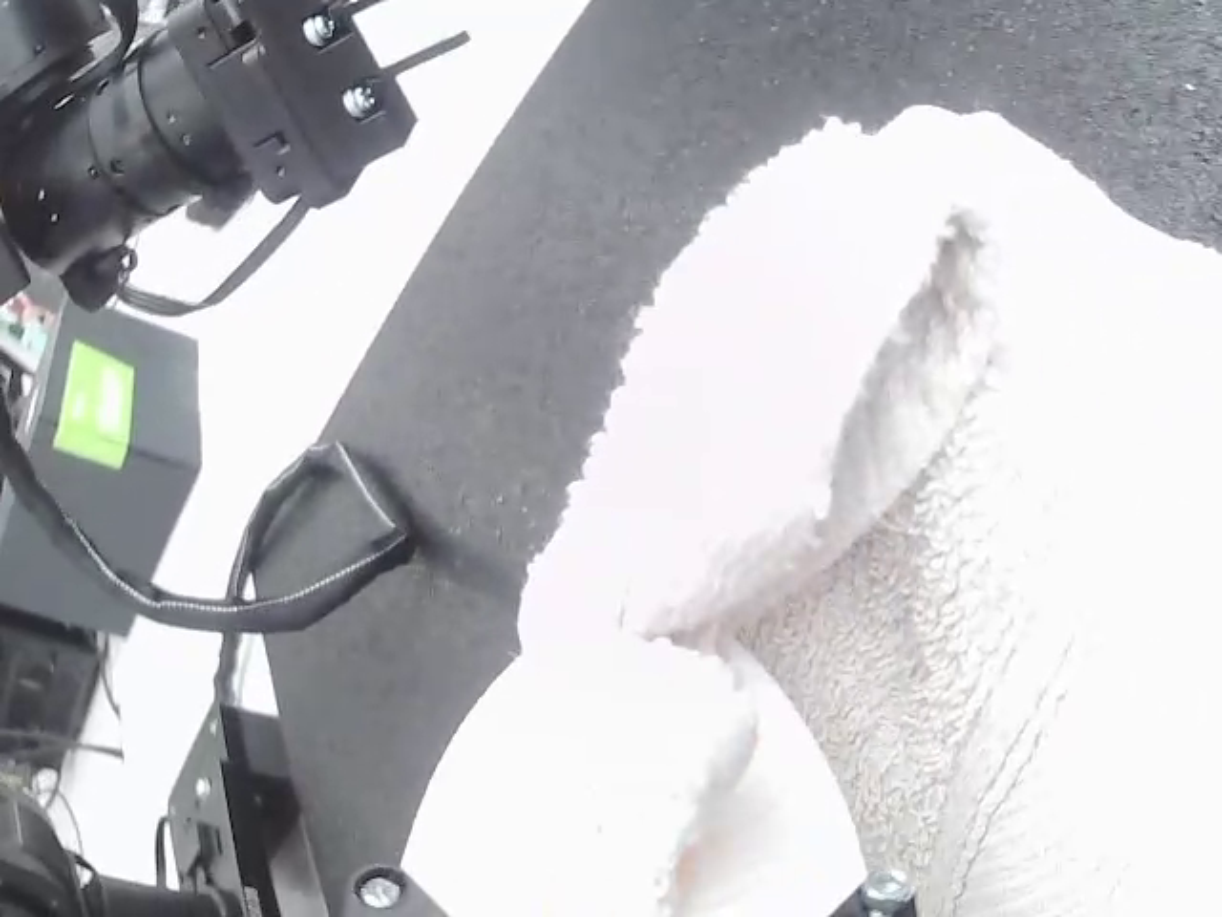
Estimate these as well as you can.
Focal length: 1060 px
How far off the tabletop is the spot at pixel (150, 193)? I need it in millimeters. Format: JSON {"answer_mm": 163}
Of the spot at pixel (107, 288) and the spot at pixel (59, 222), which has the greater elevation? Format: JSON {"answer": "spot at pixel (59, 222)"}
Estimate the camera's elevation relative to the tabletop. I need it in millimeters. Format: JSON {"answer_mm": 194}
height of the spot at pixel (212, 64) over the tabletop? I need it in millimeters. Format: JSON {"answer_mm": 168}
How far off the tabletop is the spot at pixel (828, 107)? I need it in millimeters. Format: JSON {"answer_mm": 0}
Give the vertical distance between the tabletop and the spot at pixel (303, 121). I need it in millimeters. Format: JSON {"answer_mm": 143}
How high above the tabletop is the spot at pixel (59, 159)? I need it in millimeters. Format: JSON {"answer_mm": 197}
